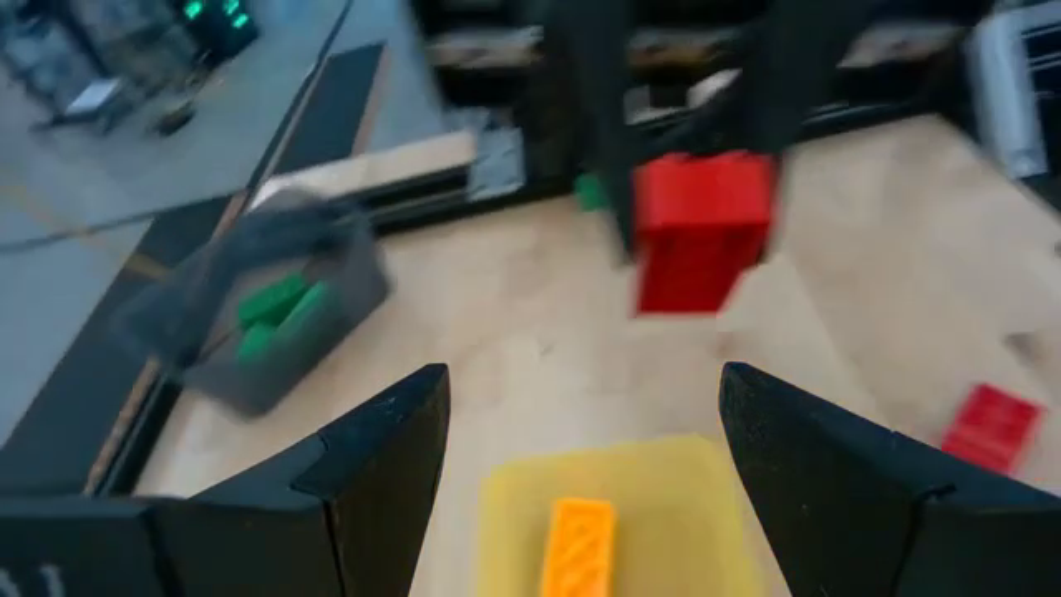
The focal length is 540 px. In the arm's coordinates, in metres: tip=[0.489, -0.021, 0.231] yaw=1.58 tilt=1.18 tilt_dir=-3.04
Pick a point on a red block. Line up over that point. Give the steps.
Red block: pixel (702, 193)
Going straight down, the gripper lands: below the picture
Error right in the picture ≈ 0.035 m
Error up in the picture ≈ 0.052 m
Picture right, in the arm's axes = (cos(yaw), sin(yaw)) = (cos(1.58), sin(1.58)) = (-0.009, 1.000)
Picture up, in the arm's axes = (-sin(yaw), cos(yaw)) = (-1.000, -0.009)
Move = error right · picture right + error up · picture up = 0.035 · (-0.009, 1.000) + 0.052 · (-1.000, -0.009) = (-0.052, 0.035) m
Target = tip + move = (0.489, -0.021) + (-0.052, 0.035) = (0.437, 0.014) m
Length of the move = √((-0.052)² + 0.035²) = 0.063 m
Already lined up (within 0.02 m)? 0.063 ≥ 0.02, so no
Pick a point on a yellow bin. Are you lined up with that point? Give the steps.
Yellow bin: pixel (665, 480)
Going straight down, the gripper lands: below the picture
Error right in the picture ≈ 0.018 m
Error up in the picture ≈ 0.082 m
Picture right, in the arm's axes = (cos(yaw), sin(yaw)) = (cos(1.58), sin(1.58)) = (-0.009, 1.000)
Picture up, in the arm's axes = (-sin(yaw), cos(yaw)) = (-1.000, -0.009)
Move = error right · picture right + error up · picture up = 0.018 · (-0.009, 1.000) + 0.082 · (-1.000, -0.009) = (-0.082, 0.017) m
Target = tip + move = (0.489, -0.021) + (-0.082, 0.017) = (0.407, -0.004) m
Length of the move = √((-0.082)² + 0.017²) = 0.084 m
Lined up (within 0.02 m)? 0.084 ≥ 0.02, so no
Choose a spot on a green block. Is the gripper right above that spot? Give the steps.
Green block: pixel (267, 307)
Going straight down, the gripper lands: below the picture
Error right in the picture ≈ -0.297 m
Error up in the picture ≈ 0.283 m
Picture right, in the arm's axes = (cos(yaw), sin(yaw)) = (cos(1.58), sin(1.58)) = (-0.009, 1.000)
Picture up, in the arm's axes = (-sin(yaw), cos(yaw)) = (-1.000, -0.009)
Move = error right · picture right + error up · picture up = -0.297 · (-0.009, 1.000) + 0.283 · (-1.000, -0.009) = (-0.280, -0.300) m
Target = tip + move = (0.489, -0.021) + (-0.280, -0.300) = (0.209, -0.321) m
Length of the move = √((-0.280)² + (-0.300)²) = 0.410 m
Lined up (within 0.02 m)? 0.410 ≥ 0.02, so no
